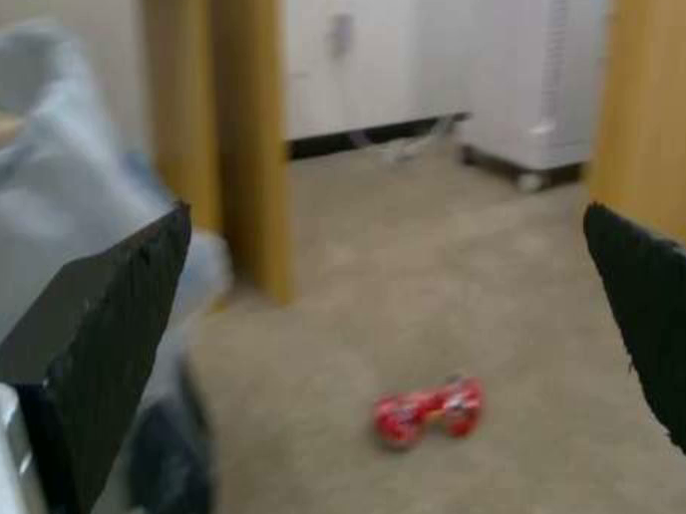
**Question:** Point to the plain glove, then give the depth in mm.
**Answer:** I can't see the plain glove here.

**Question:** Locate a red wrapper and estimate the distance from the camera (mm).
**Answer:** (428, 408), 597 millimetres

